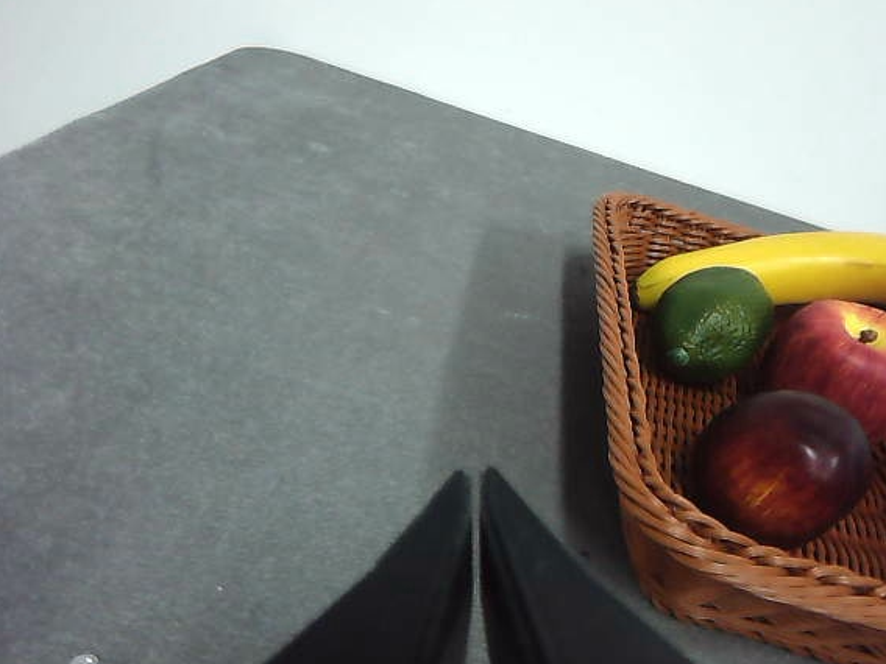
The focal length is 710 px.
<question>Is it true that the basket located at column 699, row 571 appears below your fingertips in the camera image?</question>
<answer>Yes.</answer>
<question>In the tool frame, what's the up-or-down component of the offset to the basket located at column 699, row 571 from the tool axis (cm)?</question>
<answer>In the wrist camera image, the vertical offset of the basket located at column 699, row 571 from the gripper's pointing line is 7.4 cm down.</answer>
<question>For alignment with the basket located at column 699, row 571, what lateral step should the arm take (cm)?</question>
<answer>The lateral offset of the basket located at column 699, row 571 from the gripper fingertips is 6.6 cm right.</answer>
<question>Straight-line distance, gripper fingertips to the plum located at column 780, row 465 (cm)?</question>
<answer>From the fingertips, the distance to the plum located at column 780, row 465 comes to 18.0 cm.</answer>
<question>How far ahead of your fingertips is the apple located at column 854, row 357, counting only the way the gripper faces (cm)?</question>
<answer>Moving straight along its axis, the tool tip reaches the level of the apple located at column 854, row 357 after 19.2 cm.</answer>
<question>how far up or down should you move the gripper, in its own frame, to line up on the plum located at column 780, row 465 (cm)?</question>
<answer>The up/down move of the end effector in its own frame that lines it up with the plum located at column 780, row 465 is 7.1 cm down.</answer>
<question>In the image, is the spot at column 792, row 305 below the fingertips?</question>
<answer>No.</answer>
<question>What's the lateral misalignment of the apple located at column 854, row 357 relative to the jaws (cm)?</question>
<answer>The lateral move that lines the hand up with the apple located at column 854, row 357 is 17.0 cm right.</answer>
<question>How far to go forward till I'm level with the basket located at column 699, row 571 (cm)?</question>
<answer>The approach-axis offset between the TCP and the basket located at column 699, row 571 is 6.9 cm.</answer>
